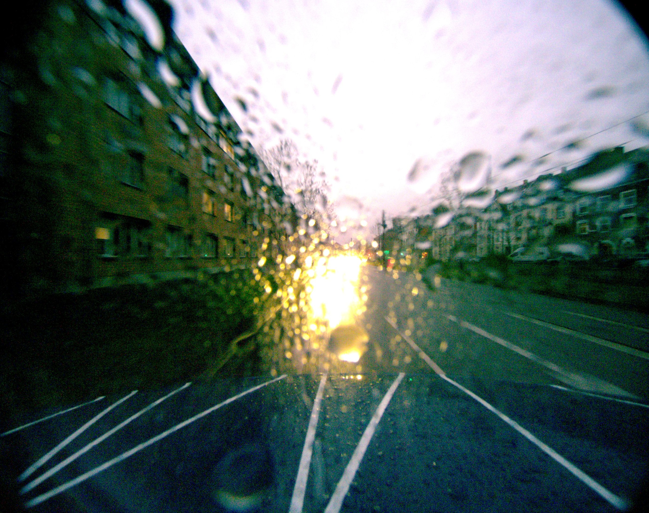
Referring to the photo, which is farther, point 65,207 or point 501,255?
point 501,255

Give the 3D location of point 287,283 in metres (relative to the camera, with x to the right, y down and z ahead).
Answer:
(-2.22, 1.42, 13.06)

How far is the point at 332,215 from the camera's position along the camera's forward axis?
28.4 m

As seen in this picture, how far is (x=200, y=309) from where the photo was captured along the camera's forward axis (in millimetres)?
6443

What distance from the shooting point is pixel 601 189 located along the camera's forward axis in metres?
33.9

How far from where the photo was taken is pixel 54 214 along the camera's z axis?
7934 mm

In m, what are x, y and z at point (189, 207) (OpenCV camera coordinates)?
(-9.67, -3.68, 16.23)

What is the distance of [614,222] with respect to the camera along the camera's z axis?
3245 centimetres

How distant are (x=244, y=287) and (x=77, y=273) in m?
6.02

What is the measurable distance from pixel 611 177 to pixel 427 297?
4605 centimetres

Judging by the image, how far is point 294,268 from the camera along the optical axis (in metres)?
27.3

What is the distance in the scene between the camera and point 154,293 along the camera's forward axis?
9.41 metres

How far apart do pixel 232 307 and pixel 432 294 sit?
7.87m

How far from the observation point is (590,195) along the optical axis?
1391 inches

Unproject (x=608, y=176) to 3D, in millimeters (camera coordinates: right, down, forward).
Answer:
(41277, -12092, 33306)

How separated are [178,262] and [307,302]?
406 inches

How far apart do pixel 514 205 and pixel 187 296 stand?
2549 inches

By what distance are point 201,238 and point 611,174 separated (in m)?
54.4

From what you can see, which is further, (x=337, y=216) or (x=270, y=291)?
(x=337, y=216)

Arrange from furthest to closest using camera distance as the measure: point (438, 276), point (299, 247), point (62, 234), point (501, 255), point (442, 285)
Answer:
point (299, 247), point (501, 255), point (438, 276), point (442, 285), point (62, 234)

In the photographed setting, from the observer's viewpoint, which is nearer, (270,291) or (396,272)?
(270,291)

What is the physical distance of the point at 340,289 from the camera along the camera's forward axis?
39.2 ft

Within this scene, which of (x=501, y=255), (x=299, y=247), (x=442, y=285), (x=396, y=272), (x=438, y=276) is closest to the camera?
(x=442, y=285)
